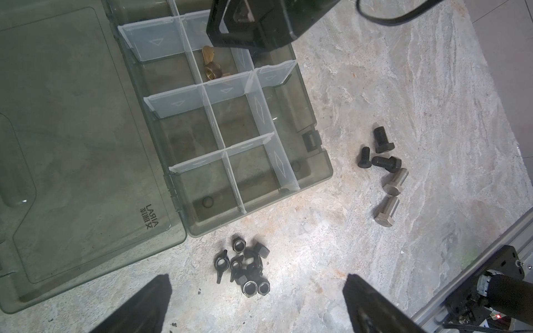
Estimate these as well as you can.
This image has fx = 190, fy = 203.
(1) If horizontal pixel positions are counted from the image's right edge, is the lid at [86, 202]'s value larger or smaller than the gripper's? Format: JSON
Solution: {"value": "larger"}
(2) From this camera angle, which side of the silver screw at [384, 219] should you search to find the lid: right or left? Format: JSON
Solution: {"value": "left"}
(3) If a spotlight crossed the photo starting at the left edge, would it light the silver screw at [384, 219] before or after lighting the centre? Format: JSON
Solution: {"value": "after"}
